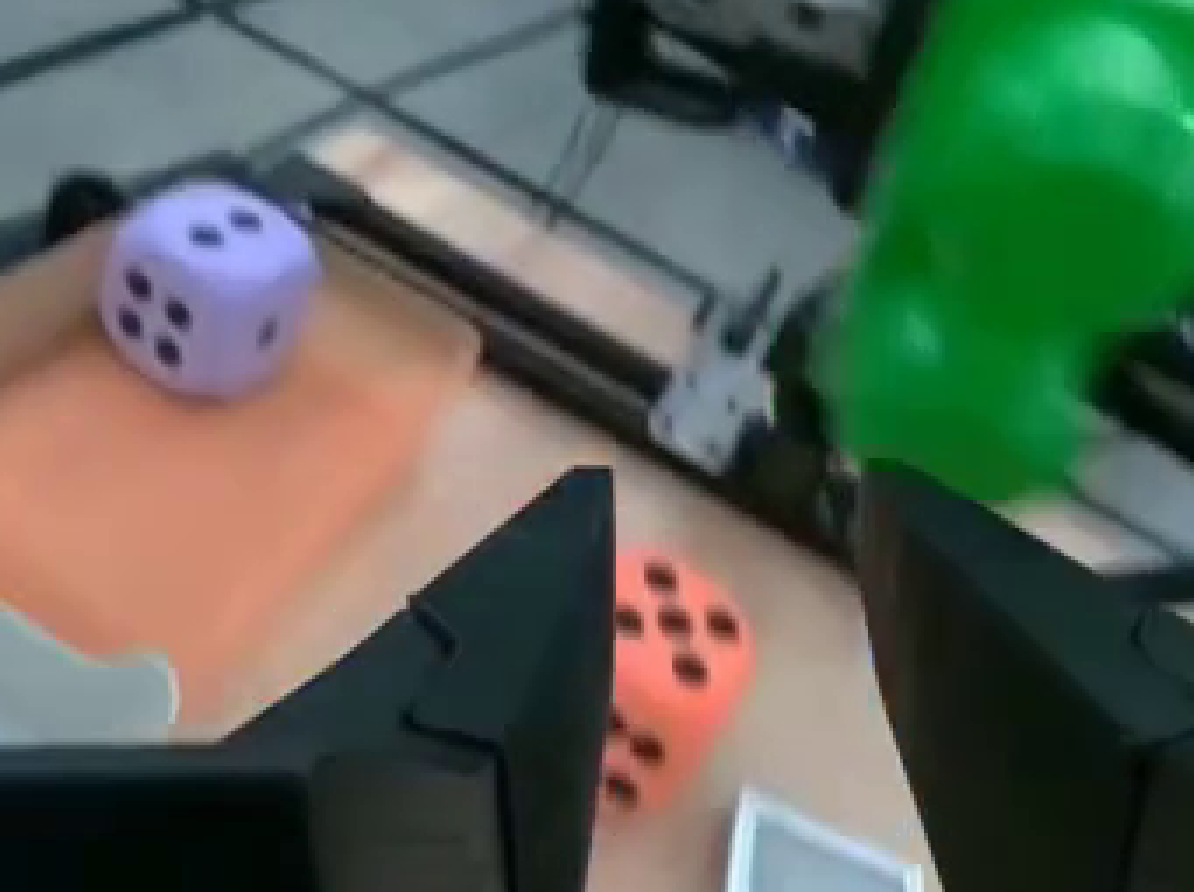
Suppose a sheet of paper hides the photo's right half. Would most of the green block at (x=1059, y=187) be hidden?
Yes.
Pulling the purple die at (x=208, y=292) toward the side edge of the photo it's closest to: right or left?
Left.
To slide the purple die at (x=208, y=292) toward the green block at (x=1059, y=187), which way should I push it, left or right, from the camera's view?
Right.
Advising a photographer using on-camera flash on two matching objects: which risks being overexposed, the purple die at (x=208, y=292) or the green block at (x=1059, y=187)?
The green block.
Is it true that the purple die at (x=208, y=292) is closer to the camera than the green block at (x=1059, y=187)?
No.
